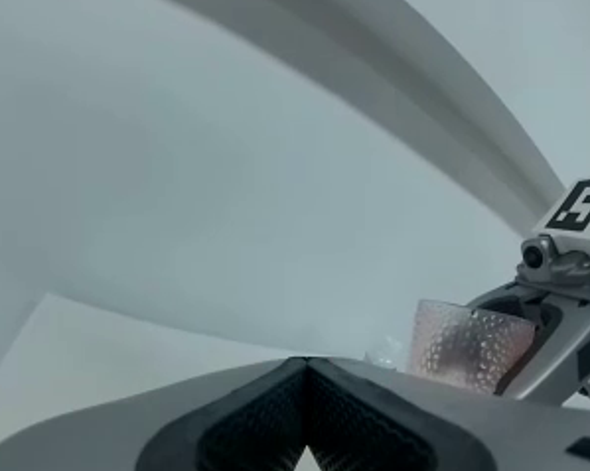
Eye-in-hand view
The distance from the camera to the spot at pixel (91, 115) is 44 centimeters.
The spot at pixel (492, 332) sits 14 centimeters from the camera.
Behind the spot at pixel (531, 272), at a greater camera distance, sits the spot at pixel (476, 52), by 27 centimeters.
